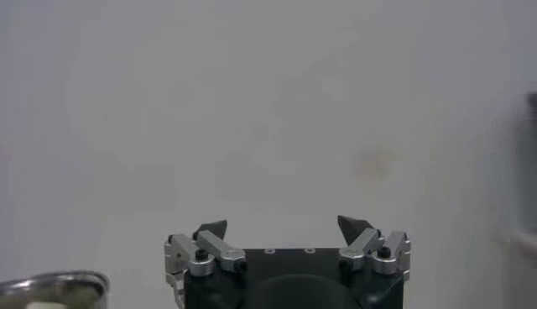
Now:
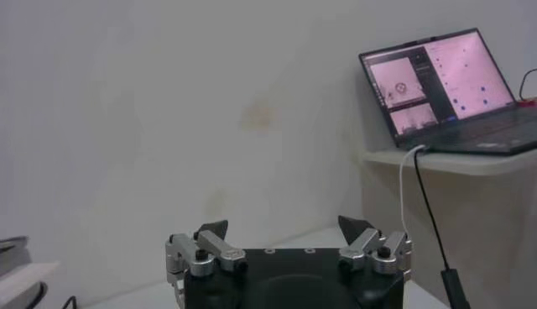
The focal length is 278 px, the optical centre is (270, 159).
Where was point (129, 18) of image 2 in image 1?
[242, 42]
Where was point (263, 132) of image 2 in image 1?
[375, 182]
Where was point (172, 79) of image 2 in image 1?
[277, 109]
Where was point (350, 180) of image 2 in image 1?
[489, 264]
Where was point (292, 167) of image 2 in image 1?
[406, 231]
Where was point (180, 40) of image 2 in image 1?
[292, 67]
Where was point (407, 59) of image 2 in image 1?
out of view
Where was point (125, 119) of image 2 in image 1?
[222, 148]
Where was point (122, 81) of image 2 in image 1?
[226, 108]
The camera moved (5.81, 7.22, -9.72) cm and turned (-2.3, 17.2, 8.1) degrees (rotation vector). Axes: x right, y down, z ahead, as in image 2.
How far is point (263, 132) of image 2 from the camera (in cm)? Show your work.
In image 1: (375, 182)
Lens distortion: small
Without the rotation = (375, 182) rotated by (2.3, -17.2, -8.1) degrees = (288, 161)
Shift in y = 161 - 132 = 29 px
Pixels from centre = 161 - 159 = 2 px
Depth = (focal length * move down - pixels from centre * move ahead) / shift = (278 * 7.22 - 2 * (-9.72)) / 29 = (2007.16 - (-19.44)) / 29 = 2026.6 / 29 = 69.9 cm
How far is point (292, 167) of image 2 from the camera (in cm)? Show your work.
In image 1: (406, 231)
Lens distortion: small
Without the rotation = (406, 231) rotated by (2.3, -17.2, -8.1) degrees = (320, 201)
Shift in y = 201 - 167 = 34 px
Pixels from centre = 201 - 159 = 42 px
Depth = (focal length * move down - pixels from centre * move ahead) / shift = (278 * 7.22 - 42 * (-9.72)) / 34 = (2007.16 - (-408.24)) / 34 = 2415.4 / 34 = 71.0 cm
